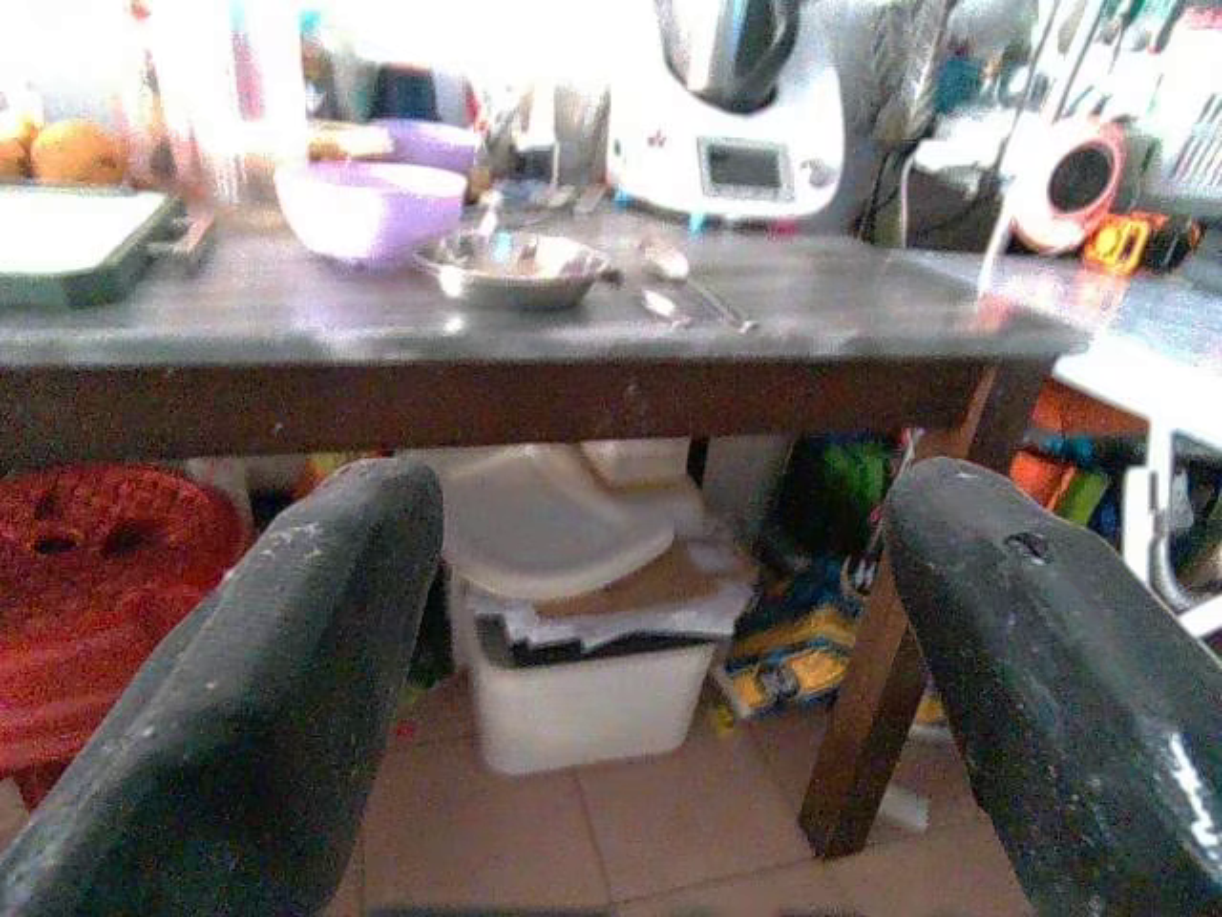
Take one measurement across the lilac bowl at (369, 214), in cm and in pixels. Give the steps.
Real size ≈ 12.4 cm
Opposite edges: (285, 214), (459, 214)
Size in the image = 459 - 285 = 174 px
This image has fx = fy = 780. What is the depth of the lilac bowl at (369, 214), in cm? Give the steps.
Depth = focal length · real size / size in the image = 780 · 12.4 / 174 = 55.6 cm
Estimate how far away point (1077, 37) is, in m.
0.859
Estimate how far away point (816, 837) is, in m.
0.971
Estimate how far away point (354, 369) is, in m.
0.467
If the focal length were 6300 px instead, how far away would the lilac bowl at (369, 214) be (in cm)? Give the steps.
Depth = focal length · real size / size in the image = 6300 · 12.4 / 174 = 449.0 cm
